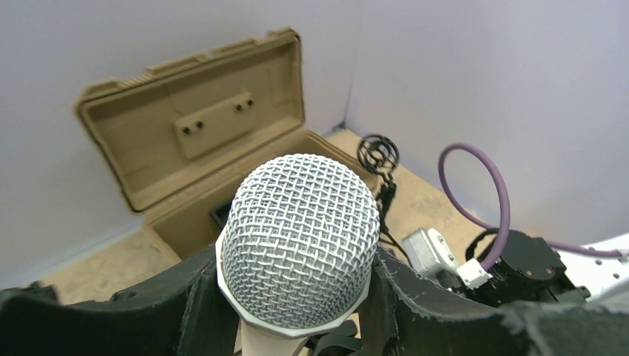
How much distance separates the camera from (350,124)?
3.775ft

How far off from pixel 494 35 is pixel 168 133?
70.3 cm

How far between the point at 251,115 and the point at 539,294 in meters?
0.59

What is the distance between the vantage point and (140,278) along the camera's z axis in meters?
0.69

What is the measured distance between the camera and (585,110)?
2.033ft

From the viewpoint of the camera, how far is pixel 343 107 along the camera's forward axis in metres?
1.11

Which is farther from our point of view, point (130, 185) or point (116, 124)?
point (130, 185)

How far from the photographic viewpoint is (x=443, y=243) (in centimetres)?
28.8

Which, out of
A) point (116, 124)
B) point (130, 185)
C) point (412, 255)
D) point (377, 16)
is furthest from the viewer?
point (377, 16)

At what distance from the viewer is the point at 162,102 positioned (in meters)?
0.56

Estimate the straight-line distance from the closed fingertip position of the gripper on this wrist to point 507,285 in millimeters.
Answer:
246

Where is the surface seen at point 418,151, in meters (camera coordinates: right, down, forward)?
(0.301, -0.088, 0.967)

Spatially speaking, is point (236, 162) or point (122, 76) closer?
point (122, 76)

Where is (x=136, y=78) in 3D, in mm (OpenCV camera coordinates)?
(-282, -158, 487)

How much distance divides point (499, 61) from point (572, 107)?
172 millimetres

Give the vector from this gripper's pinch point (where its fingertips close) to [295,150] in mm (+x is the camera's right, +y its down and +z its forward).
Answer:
(-52, -101, 655)

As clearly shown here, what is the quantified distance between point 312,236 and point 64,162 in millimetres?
706

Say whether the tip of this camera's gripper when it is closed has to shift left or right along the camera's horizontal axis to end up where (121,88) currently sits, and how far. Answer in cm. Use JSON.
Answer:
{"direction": "left", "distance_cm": 28.7}

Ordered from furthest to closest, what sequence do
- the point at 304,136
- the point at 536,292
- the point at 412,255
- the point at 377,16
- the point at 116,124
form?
the point at 377,16
the point at 304,136
the point at 116,124
the point at 536,292
the point at 412,255

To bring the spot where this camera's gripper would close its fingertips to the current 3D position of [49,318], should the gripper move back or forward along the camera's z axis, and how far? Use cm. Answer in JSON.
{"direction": "back", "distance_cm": 11.6}

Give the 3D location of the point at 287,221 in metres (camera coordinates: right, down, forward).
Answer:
(-0.009, 0.012, 0.093)

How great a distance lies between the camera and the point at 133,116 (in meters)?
0.53

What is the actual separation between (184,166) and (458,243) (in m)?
0.68

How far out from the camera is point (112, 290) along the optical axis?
0.66 metres

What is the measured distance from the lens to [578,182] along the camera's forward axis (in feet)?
2.23

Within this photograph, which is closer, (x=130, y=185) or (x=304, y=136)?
(x=130, y=185)

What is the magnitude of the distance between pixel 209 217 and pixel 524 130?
2.404 ft
